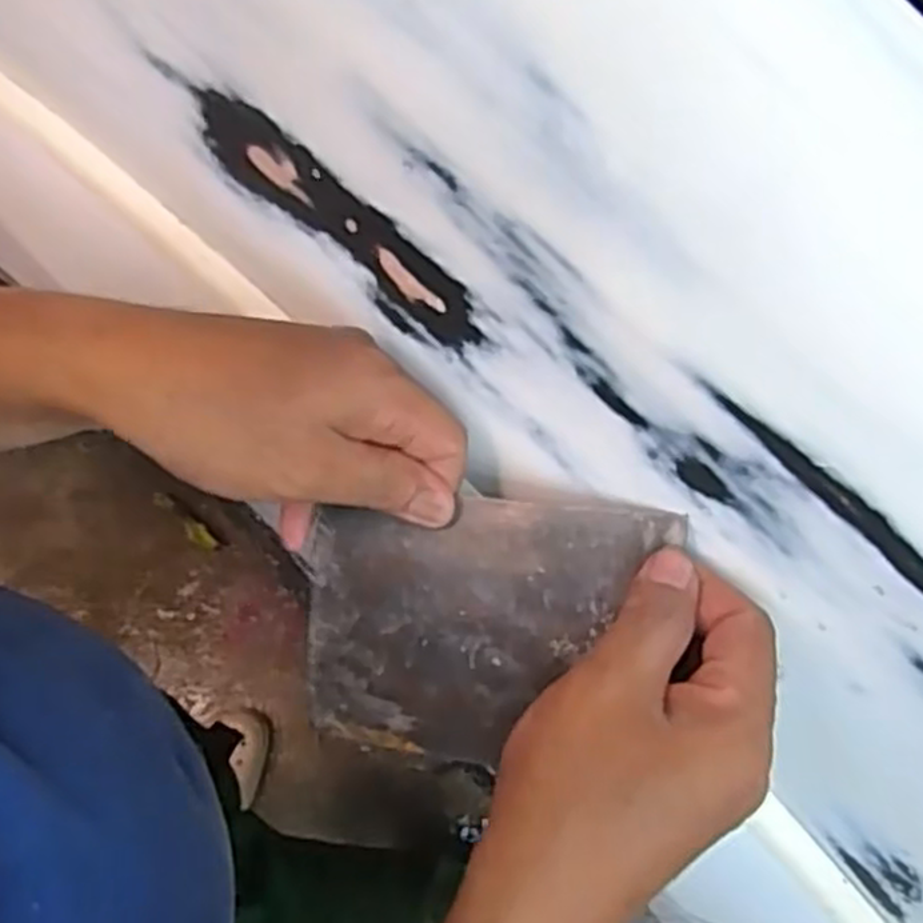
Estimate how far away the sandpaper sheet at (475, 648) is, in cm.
35.0
